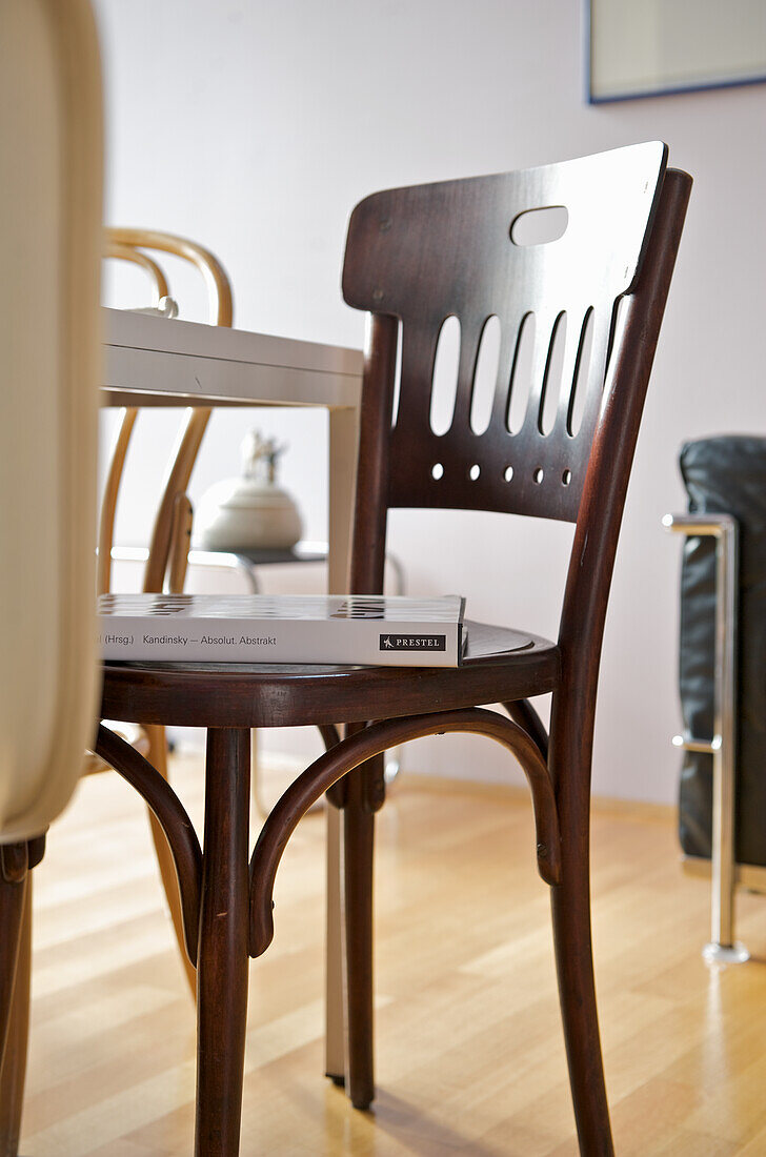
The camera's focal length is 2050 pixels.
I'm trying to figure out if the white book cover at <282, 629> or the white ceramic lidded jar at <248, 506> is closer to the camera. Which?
white book cover

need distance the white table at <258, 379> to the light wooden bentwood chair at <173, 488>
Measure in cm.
33.9

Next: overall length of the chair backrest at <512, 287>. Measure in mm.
452

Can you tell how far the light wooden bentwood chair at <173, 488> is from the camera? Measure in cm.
216.3

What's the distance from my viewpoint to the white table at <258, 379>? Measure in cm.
185.4

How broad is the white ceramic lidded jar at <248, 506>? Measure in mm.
169

